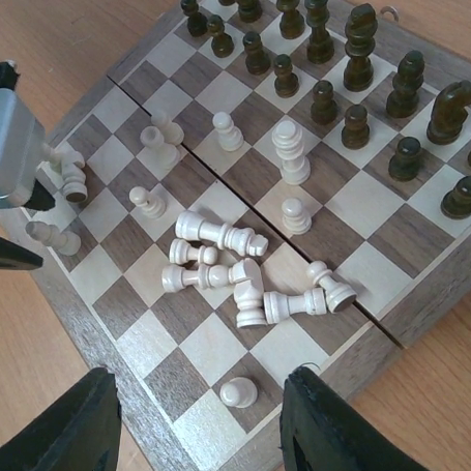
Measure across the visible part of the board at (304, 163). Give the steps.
True size ≈ 28.6 cm
Endpoints: (87, 362), (433, 46)
Apparent size = sqrt((433 - 87)^2 + (362 - 46)^2) = 469 px
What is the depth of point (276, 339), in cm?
22.1
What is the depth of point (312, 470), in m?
0.080
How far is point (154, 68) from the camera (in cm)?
30.7
